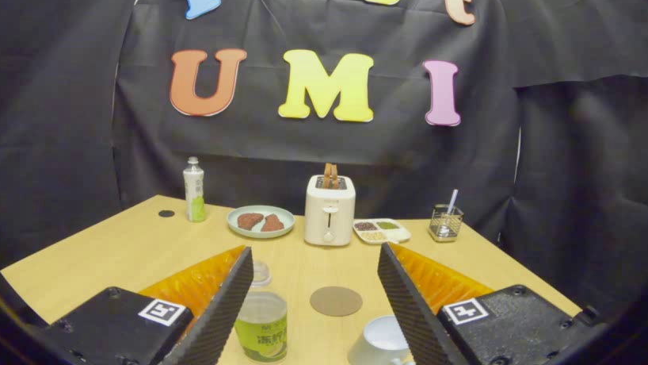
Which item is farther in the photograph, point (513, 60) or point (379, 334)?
point (513, 60)

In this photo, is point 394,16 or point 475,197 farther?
point 475,197

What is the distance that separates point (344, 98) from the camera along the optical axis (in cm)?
84.7

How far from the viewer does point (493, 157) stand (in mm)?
913

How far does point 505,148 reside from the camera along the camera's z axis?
0.905 meters

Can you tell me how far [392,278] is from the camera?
0.423 feet

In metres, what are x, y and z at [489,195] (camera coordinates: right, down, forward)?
(0.720, 0.094, 0.949)

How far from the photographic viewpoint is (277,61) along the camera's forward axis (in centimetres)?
80.6

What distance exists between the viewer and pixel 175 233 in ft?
1.879

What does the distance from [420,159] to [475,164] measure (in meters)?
0.268

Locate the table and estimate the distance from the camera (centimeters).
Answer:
(120,254), 40.3 centimeters

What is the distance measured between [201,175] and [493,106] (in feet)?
3.743

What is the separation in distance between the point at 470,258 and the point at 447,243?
0.101m

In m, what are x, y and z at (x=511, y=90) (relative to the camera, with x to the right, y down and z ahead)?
(0.864, -0.437, 0.850)

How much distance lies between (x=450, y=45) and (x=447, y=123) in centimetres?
39.3

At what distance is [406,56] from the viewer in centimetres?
82.7

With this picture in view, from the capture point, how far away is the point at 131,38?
658mm

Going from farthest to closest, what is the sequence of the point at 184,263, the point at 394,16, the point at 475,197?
the point at 475,197 → the point at 394,16 → the point at 184,263

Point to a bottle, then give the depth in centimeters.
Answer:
[262, 324], 20.4 centimeters
